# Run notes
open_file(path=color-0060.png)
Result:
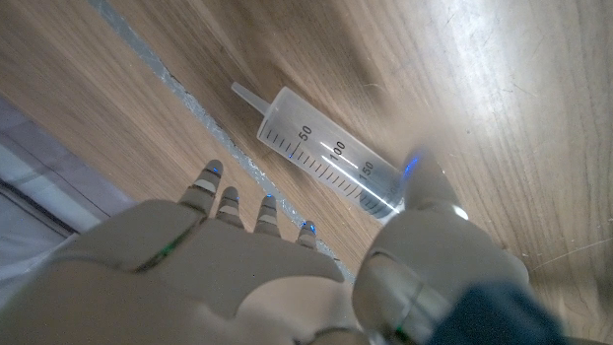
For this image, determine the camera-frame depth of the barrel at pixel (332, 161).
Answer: 0.181 m
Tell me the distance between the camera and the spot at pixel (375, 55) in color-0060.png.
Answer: 0.171 m
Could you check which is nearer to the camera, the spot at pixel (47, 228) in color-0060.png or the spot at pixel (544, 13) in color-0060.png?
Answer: the spot at pixel (544, 13) in color-0060.png
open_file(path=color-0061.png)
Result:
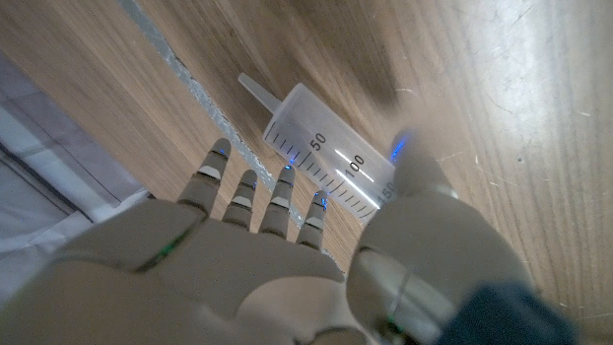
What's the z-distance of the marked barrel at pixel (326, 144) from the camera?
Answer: 0.147 m
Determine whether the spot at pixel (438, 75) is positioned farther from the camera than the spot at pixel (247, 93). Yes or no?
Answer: no
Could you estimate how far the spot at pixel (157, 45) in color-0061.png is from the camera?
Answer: 0.199 m
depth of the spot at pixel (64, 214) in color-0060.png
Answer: 0.312 m
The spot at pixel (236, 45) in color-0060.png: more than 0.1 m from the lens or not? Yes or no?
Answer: yes
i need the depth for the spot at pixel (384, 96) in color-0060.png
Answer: 0.186 m
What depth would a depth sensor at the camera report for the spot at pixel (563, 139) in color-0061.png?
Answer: 0.135 m
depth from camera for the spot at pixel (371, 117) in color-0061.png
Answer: 0.169 m
